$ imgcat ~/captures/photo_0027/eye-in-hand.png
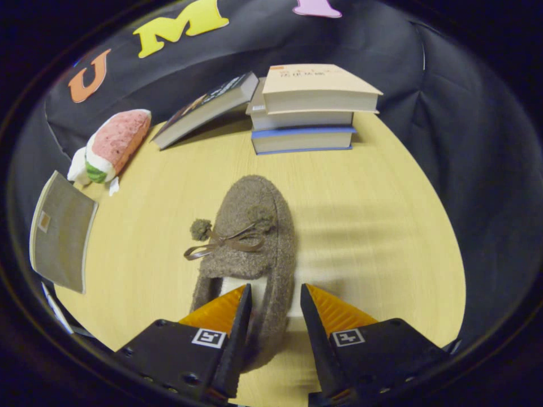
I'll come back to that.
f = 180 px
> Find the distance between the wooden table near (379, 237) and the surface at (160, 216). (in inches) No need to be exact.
approximately 12 inches
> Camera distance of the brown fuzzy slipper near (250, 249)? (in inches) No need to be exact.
approximately 6 inches
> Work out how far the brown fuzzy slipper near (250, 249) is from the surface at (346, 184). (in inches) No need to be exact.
approximately 7 inches
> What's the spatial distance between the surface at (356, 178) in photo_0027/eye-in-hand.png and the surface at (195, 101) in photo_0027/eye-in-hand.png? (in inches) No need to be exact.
approximately 17 inches
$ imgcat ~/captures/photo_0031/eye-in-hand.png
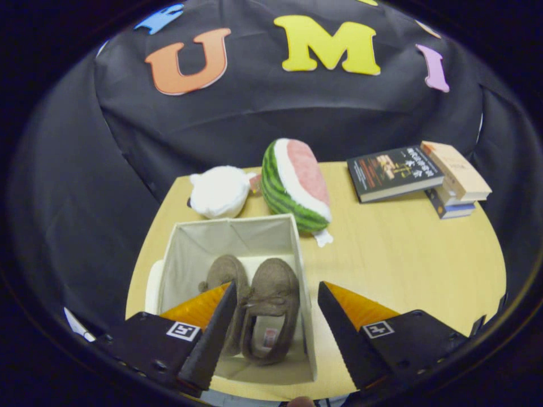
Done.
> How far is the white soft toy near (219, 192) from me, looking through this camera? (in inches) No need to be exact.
approximately 16 inches
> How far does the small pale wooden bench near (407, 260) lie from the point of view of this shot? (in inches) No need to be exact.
approximately 12 inches
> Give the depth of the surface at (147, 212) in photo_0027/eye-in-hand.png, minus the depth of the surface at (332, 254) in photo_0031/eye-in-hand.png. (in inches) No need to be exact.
-4 inches
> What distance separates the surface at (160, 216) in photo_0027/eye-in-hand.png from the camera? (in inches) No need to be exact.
approximately 9 inches
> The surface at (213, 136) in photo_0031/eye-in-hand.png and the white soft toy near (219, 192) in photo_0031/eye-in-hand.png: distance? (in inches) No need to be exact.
approximately 14 inches
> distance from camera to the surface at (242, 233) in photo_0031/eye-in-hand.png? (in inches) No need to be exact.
approximately 11 inches
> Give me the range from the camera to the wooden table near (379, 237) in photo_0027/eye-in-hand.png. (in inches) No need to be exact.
approximately 7 inches
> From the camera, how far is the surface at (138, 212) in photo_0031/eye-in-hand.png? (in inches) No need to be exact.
approximately 28 inches
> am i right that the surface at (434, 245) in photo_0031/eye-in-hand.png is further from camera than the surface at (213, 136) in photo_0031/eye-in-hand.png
nope
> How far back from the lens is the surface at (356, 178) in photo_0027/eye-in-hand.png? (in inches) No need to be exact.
approximately 9 inches
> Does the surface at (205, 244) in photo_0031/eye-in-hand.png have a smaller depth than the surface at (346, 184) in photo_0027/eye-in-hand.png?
nope
